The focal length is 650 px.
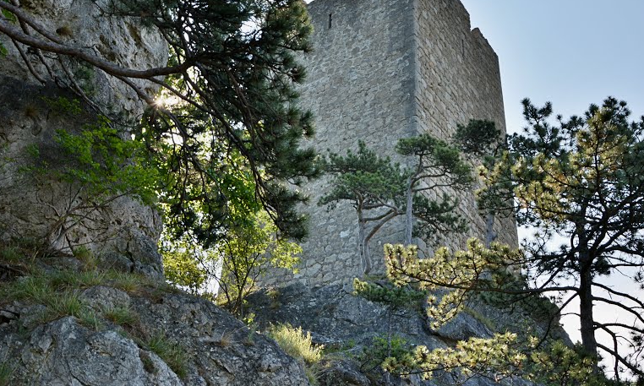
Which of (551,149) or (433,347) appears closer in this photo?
(551,149)

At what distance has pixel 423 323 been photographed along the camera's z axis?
30.9ft

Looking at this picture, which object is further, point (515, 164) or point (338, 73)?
point (338, 73)

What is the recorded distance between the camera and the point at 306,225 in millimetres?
6681

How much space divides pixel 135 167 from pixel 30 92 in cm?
130

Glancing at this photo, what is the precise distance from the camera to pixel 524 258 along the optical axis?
20.2 feet

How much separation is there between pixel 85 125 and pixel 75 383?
305 centimetres

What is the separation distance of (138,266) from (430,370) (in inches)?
119

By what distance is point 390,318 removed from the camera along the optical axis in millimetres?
7456

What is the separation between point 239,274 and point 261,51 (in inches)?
161

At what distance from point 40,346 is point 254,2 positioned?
3064 millimetres

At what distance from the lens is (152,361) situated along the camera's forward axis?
168 inches

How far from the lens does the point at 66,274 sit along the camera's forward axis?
5027mm

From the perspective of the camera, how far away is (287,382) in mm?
5090

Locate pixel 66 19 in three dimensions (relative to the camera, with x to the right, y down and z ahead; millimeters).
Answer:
(-2787, -1894, 7193)

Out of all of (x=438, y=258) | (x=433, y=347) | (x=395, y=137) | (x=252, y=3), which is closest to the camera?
(x=252, y=3)

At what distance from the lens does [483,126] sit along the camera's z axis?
11.7 m

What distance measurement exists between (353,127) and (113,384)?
10.1 metres

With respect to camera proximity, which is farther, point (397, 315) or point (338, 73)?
point (338, 73)

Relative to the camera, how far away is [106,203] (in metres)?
6.27

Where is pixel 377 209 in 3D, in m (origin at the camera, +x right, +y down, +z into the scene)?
(1.03, 0.30, 12.02)

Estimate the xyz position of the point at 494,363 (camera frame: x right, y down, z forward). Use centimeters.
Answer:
(169, 167, 631)

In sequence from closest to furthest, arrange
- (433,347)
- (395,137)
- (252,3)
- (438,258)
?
(252,3) → (438,258) → (433,347) → (395,137)
